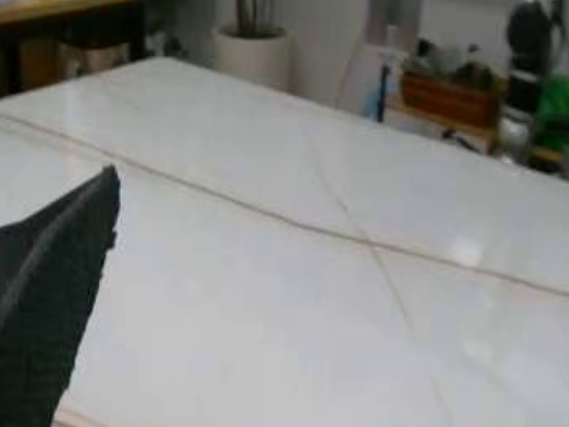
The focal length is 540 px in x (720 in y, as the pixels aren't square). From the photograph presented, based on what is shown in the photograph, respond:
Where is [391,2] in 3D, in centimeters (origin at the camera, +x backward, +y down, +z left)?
(-184.8, -55.9, -37.9)

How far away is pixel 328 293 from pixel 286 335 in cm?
6.4

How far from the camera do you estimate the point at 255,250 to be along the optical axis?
54.6cm

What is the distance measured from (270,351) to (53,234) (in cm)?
35.3

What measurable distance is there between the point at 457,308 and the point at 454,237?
0.358 feet

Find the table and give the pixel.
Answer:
[315, 277]

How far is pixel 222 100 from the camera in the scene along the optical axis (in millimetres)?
895

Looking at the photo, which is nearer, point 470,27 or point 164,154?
point 164,154

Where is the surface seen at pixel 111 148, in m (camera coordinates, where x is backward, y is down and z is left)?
(-0.733, -0.068, 0.236)

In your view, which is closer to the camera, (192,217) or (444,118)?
(192,217)

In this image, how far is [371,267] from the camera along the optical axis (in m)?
0.531

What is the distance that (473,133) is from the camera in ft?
6.334

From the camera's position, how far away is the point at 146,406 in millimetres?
389

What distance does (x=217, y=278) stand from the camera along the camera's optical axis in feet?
1.664

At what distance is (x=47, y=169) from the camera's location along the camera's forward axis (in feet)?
2.209

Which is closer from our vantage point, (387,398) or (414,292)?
(387,398)

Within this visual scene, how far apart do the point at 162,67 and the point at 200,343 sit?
687 mm

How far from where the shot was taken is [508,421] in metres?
0.387
